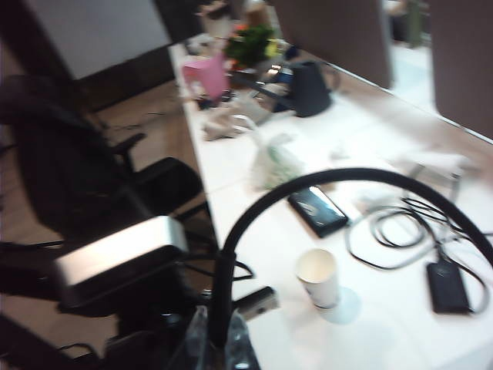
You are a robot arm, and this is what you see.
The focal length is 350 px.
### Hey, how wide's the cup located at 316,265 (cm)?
6.1

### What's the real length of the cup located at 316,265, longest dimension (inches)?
4.1

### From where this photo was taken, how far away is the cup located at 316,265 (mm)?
620

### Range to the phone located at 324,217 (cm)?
78.6

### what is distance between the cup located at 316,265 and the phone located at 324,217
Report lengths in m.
0.187

